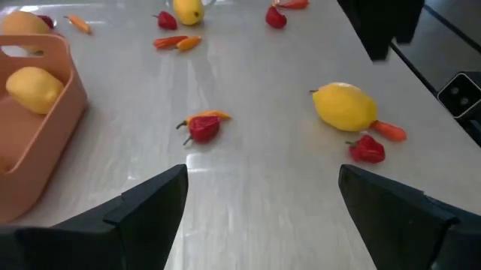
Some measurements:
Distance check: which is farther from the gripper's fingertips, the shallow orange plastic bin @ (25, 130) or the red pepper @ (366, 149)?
the shallow orange plastic bin
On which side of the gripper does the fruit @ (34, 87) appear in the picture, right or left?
left
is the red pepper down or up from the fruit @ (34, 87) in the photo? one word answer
down
